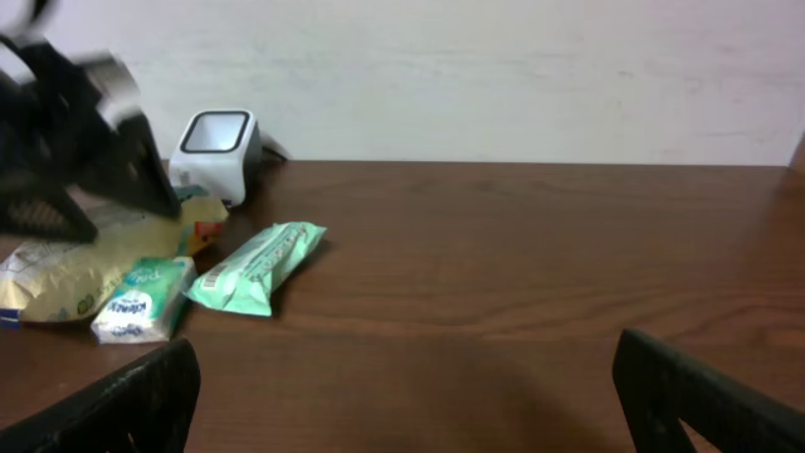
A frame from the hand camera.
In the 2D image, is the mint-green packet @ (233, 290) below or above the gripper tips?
Above
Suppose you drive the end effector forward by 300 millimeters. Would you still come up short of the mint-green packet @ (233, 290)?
No
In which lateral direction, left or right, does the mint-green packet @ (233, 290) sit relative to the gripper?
Left
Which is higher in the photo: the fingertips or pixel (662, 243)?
Pixel (662, 243)
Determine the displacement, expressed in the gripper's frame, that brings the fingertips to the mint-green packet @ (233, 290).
Left: 134 millimeters, down: 112 millimeters, forward: 203 millimeters
